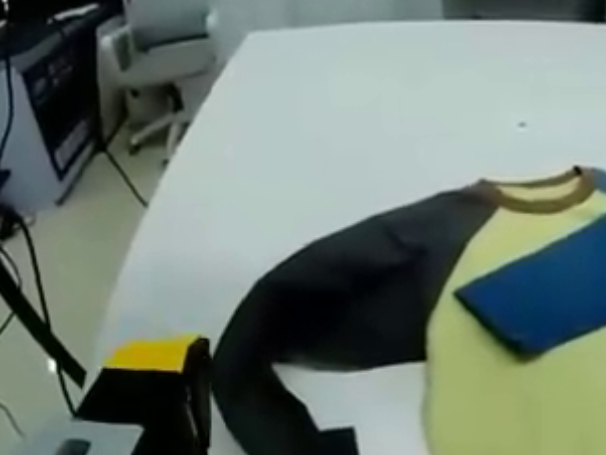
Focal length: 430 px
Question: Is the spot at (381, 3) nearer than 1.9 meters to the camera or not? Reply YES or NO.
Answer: YES

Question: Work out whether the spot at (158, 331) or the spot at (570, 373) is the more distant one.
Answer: The spot at (158, 331)

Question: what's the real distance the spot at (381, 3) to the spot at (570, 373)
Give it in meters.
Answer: 1.068 meters

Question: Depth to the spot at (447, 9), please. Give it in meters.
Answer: 2.277 meters

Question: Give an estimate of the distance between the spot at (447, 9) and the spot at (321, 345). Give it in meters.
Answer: 2.571 meters

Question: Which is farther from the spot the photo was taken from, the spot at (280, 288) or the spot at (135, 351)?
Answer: The spot at (280, 288)

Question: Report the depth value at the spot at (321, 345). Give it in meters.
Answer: 0.312 meters

